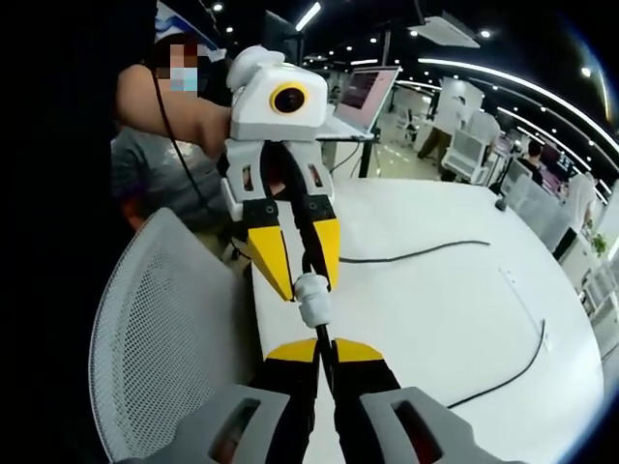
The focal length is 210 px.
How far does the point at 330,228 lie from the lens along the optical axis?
0.149 m

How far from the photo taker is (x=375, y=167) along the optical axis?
8.844ft

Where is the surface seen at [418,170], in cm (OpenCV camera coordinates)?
(161.6, -111.1, 289.0)

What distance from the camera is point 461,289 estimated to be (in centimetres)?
33.5

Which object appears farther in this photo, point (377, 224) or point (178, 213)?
point (178, 213)

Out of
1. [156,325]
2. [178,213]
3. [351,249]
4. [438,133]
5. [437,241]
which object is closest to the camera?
[156,325]

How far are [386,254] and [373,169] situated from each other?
2522 millimetres

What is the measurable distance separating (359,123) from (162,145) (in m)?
0.600

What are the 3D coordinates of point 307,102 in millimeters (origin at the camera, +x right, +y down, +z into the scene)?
(-8, -101, 127)

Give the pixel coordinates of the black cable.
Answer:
(326,348)

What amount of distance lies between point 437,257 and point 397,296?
0.535ft

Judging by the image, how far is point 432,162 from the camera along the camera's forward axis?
3.214 metres

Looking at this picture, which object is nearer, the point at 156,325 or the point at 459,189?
the point at 156,325

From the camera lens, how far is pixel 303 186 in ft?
0.509

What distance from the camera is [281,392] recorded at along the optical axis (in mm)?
55

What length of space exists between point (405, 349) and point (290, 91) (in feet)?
1.090

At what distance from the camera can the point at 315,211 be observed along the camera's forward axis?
150 mm

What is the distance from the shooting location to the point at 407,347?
251 millimetres
